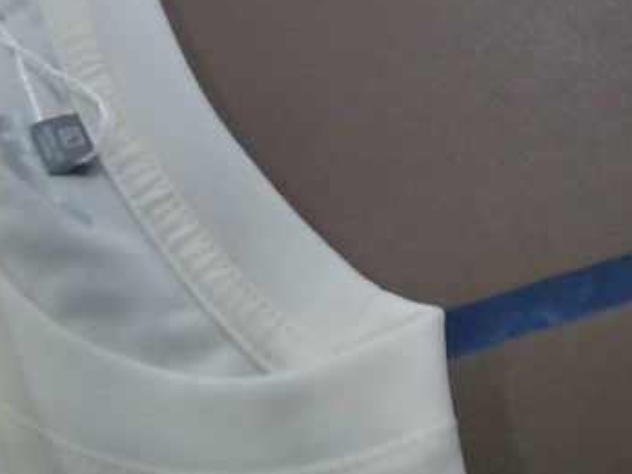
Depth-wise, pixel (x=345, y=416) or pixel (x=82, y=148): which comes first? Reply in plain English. Of pixel (x=82, y=148) and pixel (x=345, y=416), the one nearer the lens is pixel (x=345, y=416).
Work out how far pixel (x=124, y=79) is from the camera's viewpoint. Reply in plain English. The z-distance from the camera to pixel (x=124, y=79) is 21.0 cm.
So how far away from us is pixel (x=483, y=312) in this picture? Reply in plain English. The camera is separated from pixel (x=483, y=312) by 17.4 cm.
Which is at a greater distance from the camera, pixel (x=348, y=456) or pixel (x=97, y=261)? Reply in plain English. Out of pixel (x=348, y=456) and pixel (x=97, y=261), the one further from the camera is pixel (x=97, y=261).
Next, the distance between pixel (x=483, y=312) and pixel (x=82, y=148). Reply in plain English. Pixel (x=483, y=312) and pixel (x=82, y=148) are 10.2 cm apart.
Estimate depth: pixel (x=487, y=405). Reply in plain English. The distance between the lens and pixel (x=487, y=405) is 16.7 cm.
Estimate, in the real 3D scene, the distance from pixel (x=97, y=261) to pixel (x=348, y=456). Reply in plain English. The vector from pixel (x=97, y=261) to pixel (x=348, y=456) has a length of 7.4 cm.
